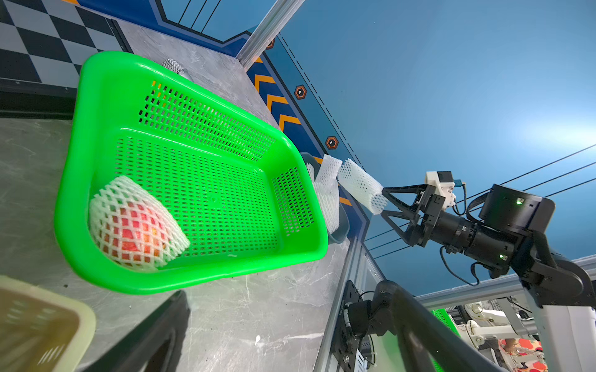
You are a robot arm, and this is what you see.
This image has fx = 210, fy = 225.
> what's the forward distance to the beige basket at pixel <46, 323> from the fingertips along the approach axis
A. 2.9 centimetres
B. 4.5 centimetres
A.
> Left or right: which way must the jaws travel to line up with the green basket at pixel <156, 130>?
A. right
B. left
B.
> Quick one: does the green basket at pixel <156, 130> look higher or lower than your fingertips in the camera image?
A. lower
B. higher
B.
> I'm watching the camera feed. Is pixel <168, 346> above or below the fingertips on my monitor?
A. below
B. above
A.
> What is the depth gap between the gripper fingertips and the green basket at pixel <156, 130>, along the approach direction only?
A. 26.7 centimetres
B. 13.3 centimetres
A.
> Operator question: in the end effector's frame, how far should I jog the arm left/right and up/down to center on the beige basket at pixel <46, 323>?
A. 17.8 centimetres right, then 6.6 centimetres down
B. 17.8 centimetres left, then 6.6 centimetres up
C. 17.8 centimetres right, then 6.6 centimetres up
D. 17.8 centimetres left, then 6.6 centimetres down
D.
